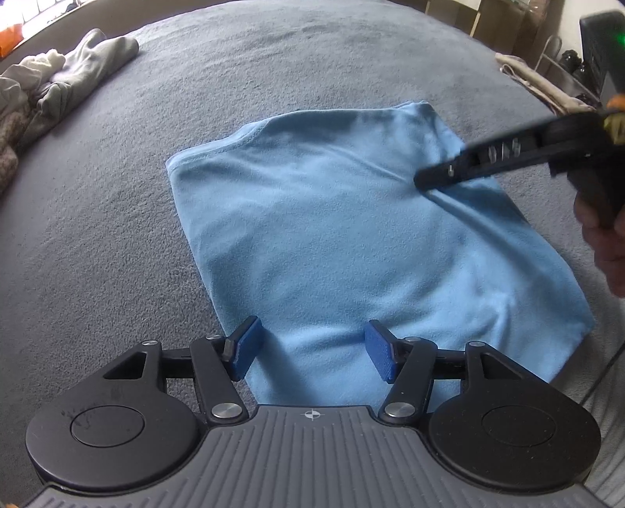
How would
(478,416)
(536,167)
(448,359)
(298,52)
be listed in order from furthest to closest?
(298,52) → (536,167) → (448,359) → (478,416)

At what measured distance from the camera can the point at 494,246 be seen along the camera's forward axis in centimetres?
18.9

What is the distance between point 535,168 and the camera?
262mm

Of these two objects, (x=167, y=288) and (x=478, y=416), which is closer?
(x=478, y=416)

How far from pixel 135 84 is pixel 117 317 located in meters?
0.350

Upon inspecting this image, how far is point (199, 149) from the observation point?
21.5 cm

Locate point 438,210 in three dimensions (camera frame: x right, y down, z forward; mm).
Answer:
(92, -35, 201)

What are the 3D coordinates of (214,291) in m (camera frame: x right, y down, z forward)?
(-0.058, 0.020, 0.163)

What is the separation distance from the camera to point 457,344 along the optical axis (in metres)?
0.154

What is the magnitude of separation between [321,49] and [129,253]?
0.386 meters

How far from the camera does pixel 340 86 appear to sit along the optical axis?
11.73 inches

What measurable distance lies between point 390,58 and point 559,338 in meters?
0.424

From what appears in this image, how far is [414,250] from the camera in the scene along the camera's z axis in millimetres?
184

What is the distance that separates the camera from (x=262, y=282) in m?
0.167

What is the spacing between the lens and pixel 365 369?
148 mm

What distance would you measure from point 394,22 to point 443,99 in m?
0.383

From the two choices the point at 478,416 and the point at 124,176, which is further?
the point at 124,176

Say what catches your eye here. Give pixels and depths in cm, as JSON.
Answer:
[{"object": "blue garment", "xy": [352, 242], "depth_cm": 18.3}]
